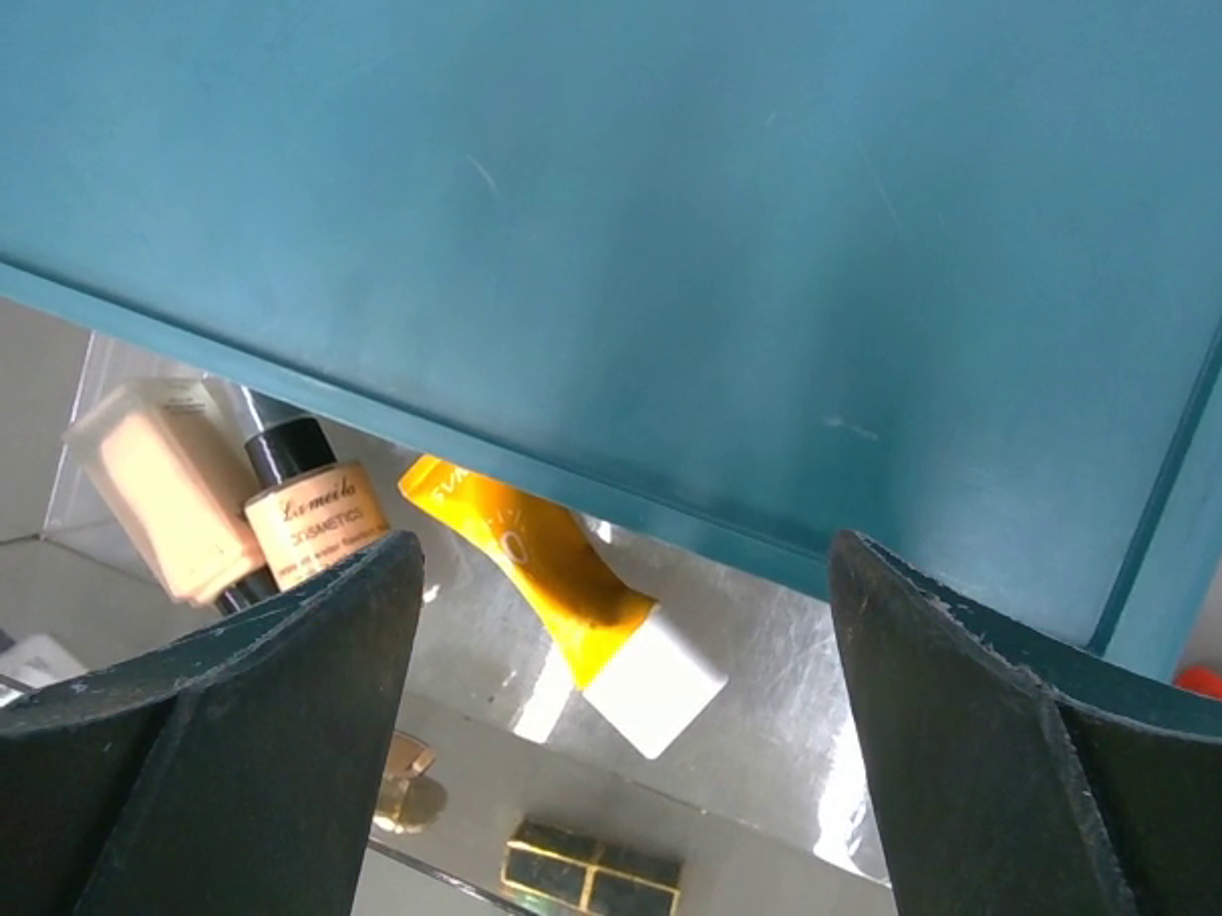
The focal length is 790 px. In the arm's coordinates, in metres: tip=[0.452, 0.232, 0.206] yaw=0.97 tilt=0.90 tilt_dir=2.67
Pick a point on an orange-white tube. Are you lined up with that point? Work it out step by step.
Orange-white tube: pixel (544, 566)
Going straight down, the gripper lands at: (643, 532)
Gap right in the image: about -0.034 m
Gap up in the image: about -0.015 m
Image right, in the arm's axes = (cos(yaw), sin(yaw)) = (cos(0.97), sin(0.97)) = (0.565, 0.825)
Image up, in the arm's axes = (-sin(yaw), cos(yaw)) = (-0.825, 0.565)
Move = gap right * image right + gap up * image up = -0.034 * (0.565, 0.825) + (-0.015) * (-0.825, 0.565) = (-0.007, -0.037) m
New position = tip + move = (0.452, 0.232) + (-0.007, -0.037) = (0.445, 0.195) m
Distance to move = sqrt((-0.007)^2 + (-0.037)^2) = 0.038 m
Lined up (within 0.02 m)? 0.038 >= 0.02, so no
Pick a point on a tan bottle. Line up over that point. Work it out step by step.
Tan bottle: pixel (319, 524)
Going straight down, the gripper lands at: (643, 532)
Gap right in the image: about -0.101 m
Gap up in the image: about -0.004 m
Image right, in the arm's axes = (cos(yaw), sin(yaw)) = (cos(0.97), sin(0.97)) = (0.565, 0.825)
Image up, in the arm's axes = (-sin(yaw), cos(yaw)) = (-0.825, 0.565)
Move = gap right * image right + gap up * image up = -0.101 * (0.565, 0.825) + (-0.004) * (-0.825, 0.565) = (-0.054, -0.086) m
New position = tip + move = (0.452, 0.232) + (-0.054, -0.086) = (0.398, 0.146) m
Distance to move = sqrt((-0.054)^2 + (-0.086)^2) = 0.102 m
Lined up before moving (within 0.02 m)? 0.102 >= 0.02, so no
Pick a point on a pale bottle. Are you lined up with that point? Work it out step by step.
Pale bottle: pixel (156, 484)
Going straight down, the gripper lands at: (643, 532)
Gap right in the image: about -0.157 m
Gap up in the image: about 0.006 m
Image right, in the arm's axes = (cos(yaw), sin(yaw)) = (cos(0.97), sin(0.97)) = (0.565, 0.825)
Image up, in the arm's axes = (-sin(yaw), cos(yaw)) = (-0.825, 0.565)
Move = gap right * image right + gap up * image up = -0.157 * (0.565, 0.825) + 0.006 * (-0.825, 0.565) = (-0.094, -0.126) m
New position = tip + move = (0.452, 0.232) + (-0.094, -0.126) = (0.358, 0.106) m
Distance to move = sqrt((-0.094)^2 + (-0.126)^2) = 0.157 m
Lined up (within 0.02 m)? 0.157 >= 0.02, so no
